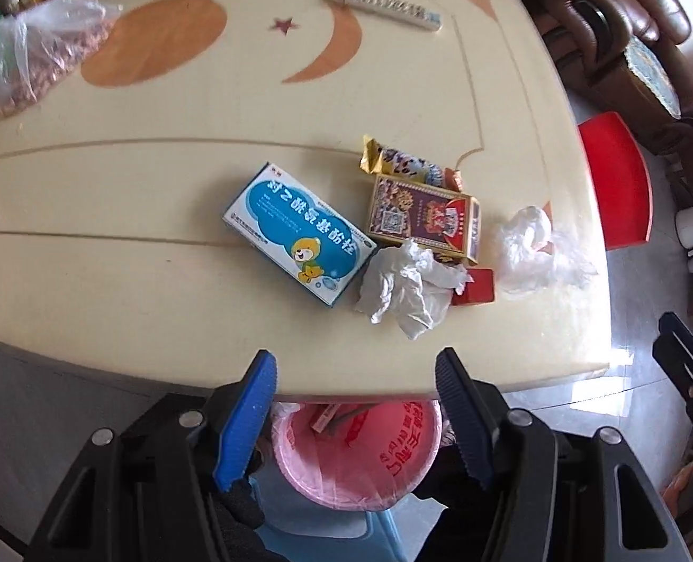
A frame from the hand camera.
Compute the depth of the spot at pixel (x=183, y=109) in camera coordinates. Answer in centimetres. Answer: 26.6 centimetres
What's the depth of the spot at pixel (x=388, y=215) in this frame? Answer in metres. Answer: 0.264 metres
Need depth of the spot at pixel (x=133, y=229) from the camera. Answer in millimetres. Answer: 241 millimetres
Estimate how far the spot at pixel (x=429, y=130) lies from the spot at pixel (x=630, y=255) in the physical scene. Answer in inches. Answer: 54.0 inches
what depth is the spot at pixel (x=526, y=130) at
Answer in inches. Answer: 13.8 inches
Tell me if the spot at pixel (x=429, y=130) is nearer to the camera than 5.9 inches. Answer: No
